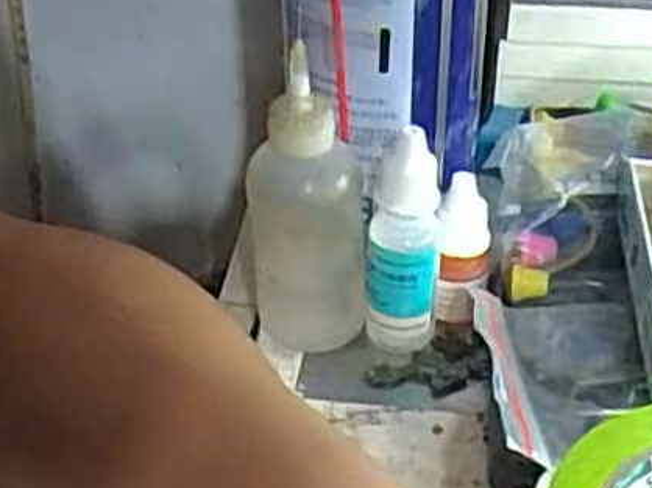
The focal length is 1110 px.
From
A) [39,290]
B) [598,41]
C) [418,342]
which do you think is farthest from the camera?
[598,41]

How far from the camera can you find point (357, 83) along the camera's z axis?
34.0 centimetres

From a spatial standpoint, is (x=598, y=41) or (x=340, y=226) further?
(x=598, y=41)

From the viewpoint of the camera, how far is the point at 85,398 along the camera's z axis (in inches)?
10.79

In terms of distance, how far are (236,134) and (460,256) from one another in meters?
0.31

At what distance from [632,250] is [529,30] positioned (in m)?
0.14

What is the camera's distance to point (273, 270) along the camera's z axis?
35.6 cm

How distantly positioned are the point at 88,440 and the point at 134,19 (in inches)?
15.22

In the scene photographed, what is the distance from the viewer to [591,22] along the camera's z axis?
43.6cm

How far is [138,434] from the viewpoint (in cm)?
24.7

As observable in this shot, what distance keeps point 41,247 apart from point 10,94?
1.028 ft

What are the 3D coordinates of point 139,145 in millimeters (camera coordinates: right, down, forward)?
(-108, -57, 653)

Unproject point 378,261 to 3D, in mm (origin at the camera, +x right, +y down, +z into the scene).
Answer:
(16, 5, 345)

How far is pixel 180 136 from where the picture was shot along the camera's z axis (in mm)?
651

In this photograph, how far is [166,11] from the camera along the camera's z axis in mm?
604

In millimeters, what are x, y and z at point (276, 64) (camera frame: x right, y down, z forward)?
(-27, -99, 618)

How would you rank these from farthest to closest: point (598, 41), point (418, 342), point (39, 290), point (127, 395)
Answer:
point (598, 41) → point (418, 342) → point (39, 290) → point (127, 395)

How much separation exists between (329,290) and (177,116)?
31.0cm

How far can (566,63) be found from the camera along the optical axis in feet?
1.47

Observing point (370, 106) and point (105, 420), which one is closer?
point (105, 420)

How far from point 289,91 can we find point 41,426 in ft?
0.37

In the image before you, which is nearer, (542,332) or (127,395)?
(127,395)

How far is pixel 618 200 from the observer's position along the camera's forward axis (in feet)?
1.22
